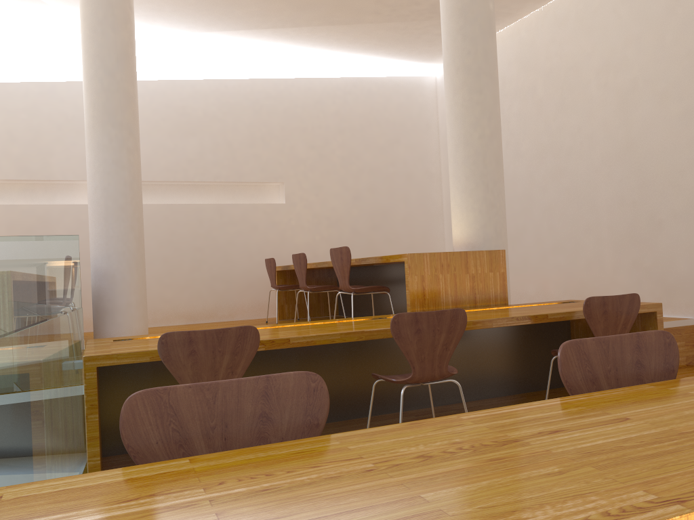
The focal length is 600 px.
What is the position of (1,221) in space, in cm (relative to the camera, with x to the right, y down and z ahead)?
(-356, -39, 620)

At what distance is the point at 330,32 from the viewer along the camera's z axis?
6.74 meters

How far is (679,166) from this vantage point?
485 centimetres

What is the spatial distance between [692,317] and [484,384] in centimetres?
206

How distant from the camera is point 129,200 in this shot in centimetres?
490

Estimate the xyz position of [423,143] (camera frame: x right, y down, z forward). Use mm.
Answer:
(1029, -1569, 8114)

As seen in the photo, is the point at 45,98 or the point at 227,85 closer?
the point at 45,98

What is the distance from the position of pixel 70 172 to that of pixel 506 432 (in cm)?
646

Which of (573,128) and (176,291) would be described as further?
(176,291)

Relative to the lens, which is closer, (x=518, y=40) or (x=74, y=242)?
(x=74, y=242)

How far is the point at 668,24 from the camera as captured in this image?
4.89 meters

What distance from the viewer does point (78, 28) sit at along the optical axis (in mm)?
6412

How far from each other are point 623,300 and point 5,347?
2.83m

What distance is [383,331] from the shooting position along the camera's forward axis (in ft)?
9.51

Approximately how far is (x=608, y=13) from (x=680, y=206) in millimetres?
1931

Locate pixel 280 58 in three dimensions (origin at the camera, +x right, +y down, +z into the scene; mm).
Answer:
(-835, -2523, 7521)

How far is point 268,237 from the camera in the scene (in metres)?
7.25

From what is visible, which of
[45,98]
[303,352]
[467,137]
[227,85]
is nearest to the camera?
[303,352]

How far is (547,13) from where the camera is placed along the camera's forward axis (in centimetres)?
618

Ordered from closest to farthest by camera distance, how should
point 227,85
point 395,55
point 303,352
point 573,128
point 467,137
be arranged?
point 303,352 < point 467,137 < point 573,128 < point 227,85 < point 395,55

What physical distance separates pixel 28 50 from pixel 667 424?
7.19 metres

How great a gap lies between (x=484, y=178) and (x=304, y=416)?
3736mm

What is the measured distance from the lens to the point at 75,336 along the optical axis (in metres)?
2.78
